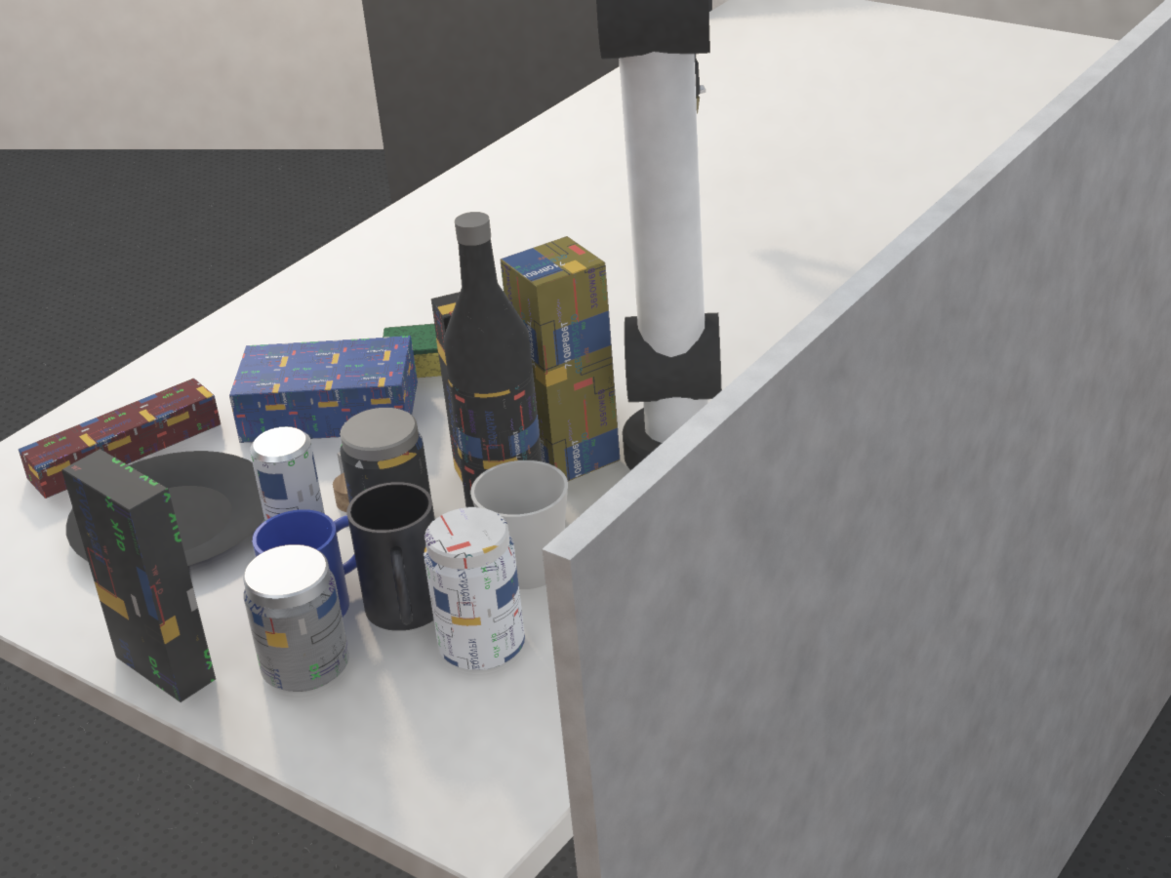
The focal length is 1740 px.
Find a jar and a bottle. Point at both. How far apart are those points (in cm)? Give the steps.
Jar: pixel (474, 588), depth ≈ 139.6 cm
Bottle: pixel (488, 363), depth ≈ 151.2 cm
Offset across the image ≈ 18.6 cm
Depth offset = 151.2 − 139.6 = 11.6 cm
Straight-line distance = √(offset across the image² + depth offset²) = √(18.6² + 11.6²) = 21.9 cm
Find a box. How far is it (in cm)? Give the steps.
Pixel: (568, 351)
Opposite edges: (547, 243), (598, 469)
Size in the image = √((598 − 547)² + (469 − 243)²) = 232 px
Physical size ≈ 22.8 cm
Distance = focal length × physical size ÷ size in the image = 1740 × 22.8 ÷ 232 = 171.0 cm
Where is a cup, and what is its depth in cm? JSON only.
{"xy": [524, 497], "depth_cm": 156.0}
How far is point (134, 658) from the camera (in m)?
1.470
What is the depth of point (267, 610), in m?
1.398
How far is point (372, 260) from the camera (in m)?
2.086
